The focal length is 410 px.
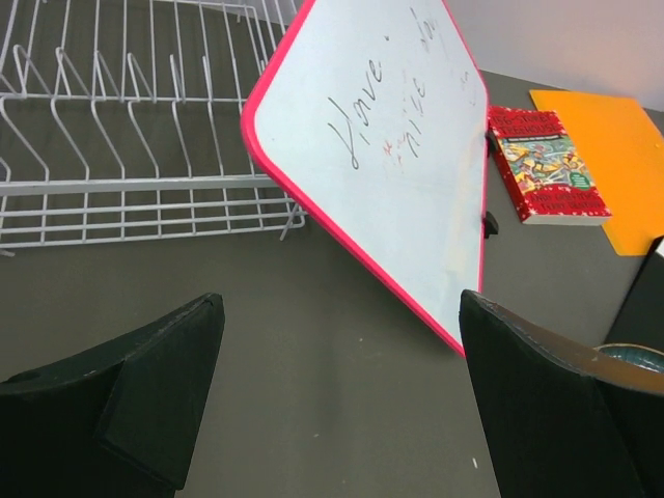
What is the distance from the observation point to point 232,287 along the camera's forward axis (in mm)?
370

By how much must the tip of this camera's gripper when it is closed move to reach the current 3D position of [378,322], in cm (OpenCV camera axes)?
(3.8, 5.1, 24.2)

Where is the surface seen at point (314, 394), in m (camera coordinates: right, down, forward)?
(-0.019, 0.123, 0.342)

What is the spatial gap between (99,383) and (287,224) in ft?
1.07

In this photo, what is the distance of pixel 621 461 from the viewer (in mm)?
63

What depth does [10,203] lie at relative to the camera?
0.35 metres

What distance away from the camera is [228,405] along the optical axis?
0.32 meters

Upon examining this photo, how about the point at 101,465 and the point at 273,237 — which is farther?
the point at 273,237

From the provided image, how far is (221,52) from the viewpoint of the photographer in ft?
1.68

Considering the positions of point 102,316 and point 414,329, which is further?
point 414,329

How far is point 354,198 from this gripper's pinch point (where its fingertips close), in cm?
13.0

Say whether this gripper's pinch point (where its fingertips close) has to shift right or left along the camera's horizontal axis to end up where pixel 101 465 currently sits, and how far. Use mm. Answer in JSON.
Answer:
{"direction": "left", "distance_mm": 46}

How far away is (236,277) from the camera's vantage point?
37.6 centimetres

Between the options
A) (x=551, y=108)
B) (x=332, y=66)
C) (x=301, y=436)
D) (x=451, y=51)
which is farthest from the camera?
(x=551, y=108)

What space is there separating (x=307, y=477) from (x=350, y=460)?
0.04 meters

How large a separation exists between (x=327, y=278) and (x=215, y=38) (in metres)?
0.36

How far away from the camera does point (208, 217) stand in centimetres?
39.4

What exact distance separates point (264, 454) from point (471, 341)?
0.787 feet

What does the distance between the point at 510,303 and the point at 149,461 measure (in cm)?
42.2

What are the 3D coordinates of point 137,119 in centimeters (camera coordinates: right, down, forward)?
(-21.3, -13.8, 42.8)

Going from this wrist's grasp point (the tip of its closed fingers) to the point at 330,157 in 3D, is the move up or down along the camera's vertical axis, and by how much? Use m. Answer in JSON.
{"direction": "up", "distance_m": 0.078}

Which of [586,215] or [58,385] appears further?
[586,215]

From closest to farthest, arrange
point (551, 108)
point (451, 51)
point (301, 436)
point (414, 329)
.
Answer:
point (301, 436)
point (414, 329)
point (451, 51)
point (551, 108)

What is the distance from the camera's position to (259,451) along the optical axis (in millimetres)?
310

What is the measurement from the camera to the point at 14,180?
36.0 centimetres

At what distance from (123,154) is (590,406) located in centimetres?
43.9

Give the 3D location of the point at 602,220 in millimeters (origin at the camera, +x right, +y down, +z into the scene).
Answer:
(353, -39, 535)
